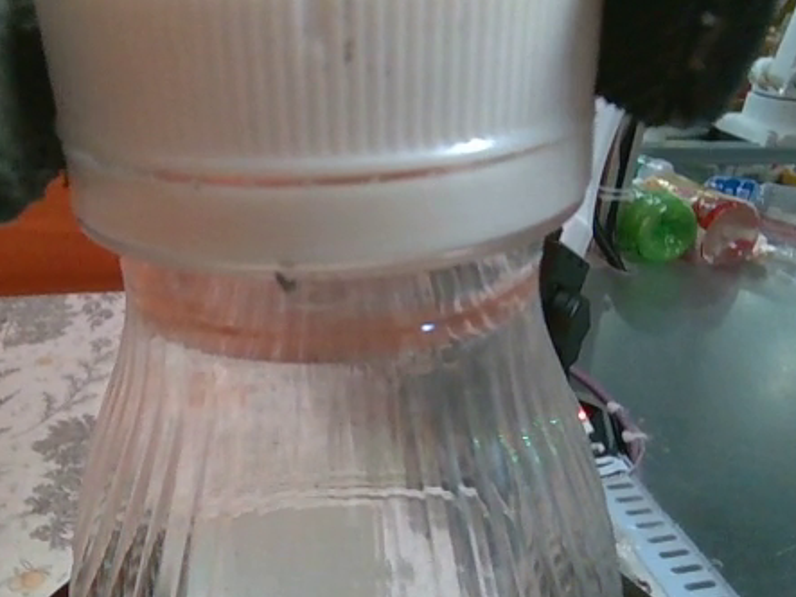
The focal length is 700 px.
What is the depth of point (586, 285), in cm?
68.2
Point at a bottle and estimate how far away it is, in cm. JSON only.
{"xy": [344, 538], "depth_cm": 6.3}
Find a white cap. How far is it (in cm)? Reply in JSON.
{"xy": [360, 94], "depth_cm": 5.2}
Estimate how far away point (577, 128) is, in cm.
6.1
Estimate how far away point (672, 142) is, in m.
1.126
